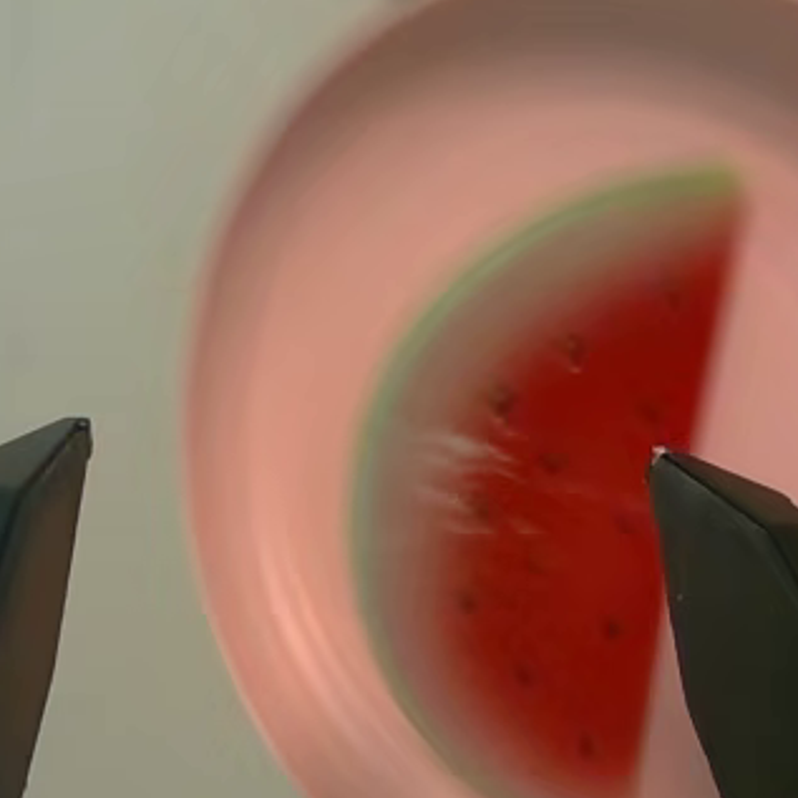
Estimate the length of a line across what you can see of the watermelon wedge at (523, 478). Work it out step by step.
Real size ≈ 12.9 cm
Edge pixels: (469, 779), (574, 204)
Size in pixels = √((574 − 469)² + (779 − 204)²) = 585 px
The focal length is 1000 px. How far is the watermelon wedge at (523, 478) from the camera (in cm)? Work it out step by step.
Distance = focal length × real size ÷ size in pixels = 1000 × 12.9 ÷ 585 = 22.1 cm
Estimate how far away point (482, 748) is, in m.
0.225
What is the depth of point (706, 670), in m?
0.107
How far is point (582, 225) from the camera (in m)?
0.202
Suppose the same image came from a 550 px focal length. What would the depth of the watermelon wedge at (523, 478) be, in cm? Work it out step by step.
Distance = focal length × real size ÷ size in pixels = 550 × 12.9 ÷ 585 = 12.1 cm
